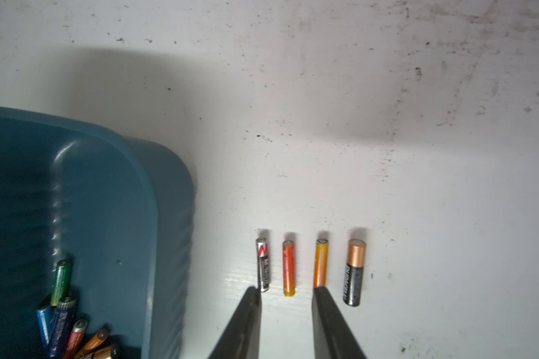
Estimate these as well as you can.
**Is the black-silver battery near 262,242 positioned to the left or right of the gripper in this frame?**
Left.

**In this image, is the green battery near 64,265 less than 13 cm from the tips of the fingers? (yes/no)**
No.

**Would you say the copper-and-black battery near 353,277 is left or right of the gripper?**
Right.

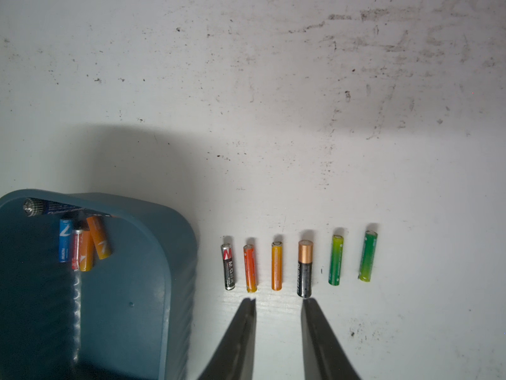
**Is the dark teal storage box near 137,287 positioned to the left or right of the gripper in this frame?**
Left.

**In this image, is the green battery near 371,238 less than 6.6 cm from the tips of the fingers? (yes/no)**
No.

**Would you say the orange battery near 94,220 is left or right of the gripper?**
Left.

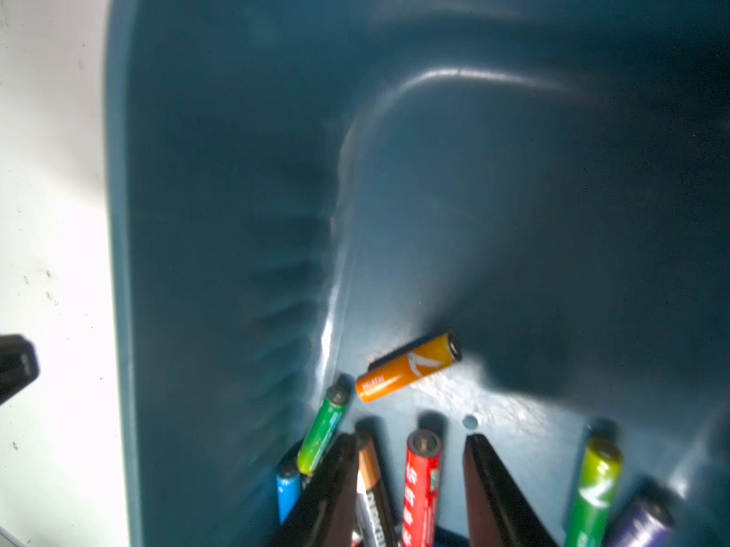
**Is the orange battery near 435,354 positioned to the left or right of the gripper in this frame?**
Right.

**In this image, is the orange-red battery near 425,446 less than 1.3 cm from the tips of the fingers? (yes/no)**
No.

